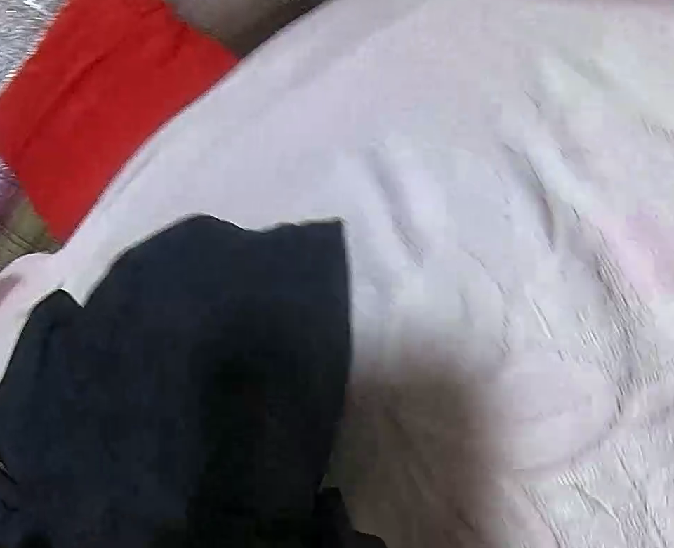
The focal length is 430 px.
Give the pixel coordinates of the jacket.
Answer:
(185,367)

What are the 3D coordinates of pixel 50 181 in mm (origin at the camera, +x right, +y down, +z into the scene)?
(-414, -166, 542)

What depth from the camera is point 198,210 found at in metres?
0.28

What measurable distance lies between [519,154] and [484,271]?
0.06 meters

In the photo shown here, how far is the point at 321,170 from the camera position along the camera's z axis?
0.22m

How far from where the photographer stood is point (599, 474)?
86 mm

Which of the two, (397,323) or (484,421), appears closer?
(484,421)

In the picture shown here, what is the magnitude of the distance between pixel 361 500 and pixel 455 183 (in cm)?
12.2

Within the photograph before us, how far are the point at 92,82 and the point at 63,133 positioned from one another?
0.09 metres

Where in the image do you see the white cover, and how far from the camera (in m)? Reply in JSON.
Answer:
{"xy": [571, 206], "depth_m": 0.133}

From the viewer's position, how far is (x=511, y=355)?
11.7 cm

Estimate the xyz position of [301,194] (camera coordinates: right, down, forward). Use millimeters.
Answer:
(-17, -41, 221)

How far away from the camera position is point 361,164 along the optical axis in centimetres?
20.8

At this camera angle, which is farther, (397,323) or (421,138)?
(421,138)

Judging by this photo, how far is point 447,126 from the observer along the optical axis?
188 millimetres

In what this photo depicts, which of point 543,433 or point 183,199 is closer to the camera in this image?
point 543,433

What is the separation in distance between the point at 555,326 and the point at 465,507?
0.187ft

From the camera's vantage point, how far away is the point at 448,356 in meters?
0.13

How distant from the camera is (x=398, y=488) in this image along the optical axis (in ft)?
0.36
